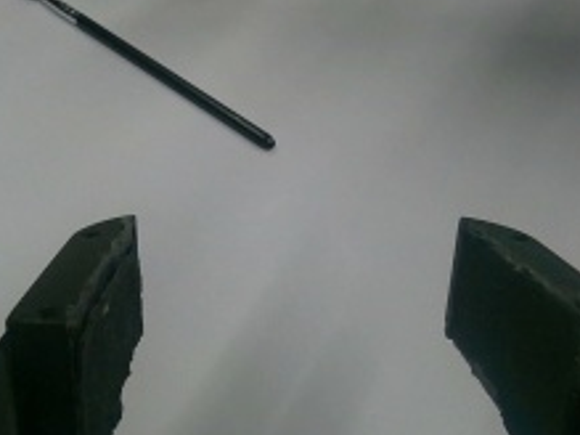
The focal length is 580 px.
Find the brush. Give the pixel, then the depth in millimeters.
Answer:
(136, 54), 258 millimeters

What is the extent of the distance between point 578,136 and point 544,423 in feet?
0.790

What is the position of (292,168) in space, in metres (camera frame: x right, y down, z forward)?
(0.001, -0.020, 0.240)

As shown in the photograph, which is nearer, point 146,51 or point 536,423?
point 536,423

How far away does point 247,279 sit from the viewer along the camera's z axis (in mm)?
205

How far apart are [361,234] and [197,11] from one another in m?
0.148

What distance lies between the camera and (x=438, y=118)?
275 mm

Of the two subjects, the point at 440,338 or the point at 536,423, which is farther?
the point at 440,338

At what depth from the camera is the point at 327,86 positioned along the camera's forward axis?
274 mm

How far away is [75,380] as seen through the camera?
0.068 meters

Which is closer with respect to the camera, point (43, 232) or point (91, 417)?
point (91, 417)

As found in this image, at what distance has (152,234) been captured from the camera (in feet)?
0.682

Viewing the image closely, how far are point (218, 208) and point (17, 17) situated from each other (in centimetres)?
14.4

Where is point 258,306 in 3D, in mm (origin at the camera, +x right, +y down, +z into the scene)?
(-11, 31, 199)

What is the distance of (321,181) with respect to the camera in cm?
23.8

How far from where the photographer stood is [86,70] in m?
0.251

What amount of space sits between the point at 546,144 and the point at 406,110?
0.068m

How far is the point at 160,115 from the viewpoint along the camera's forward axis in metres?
0.244
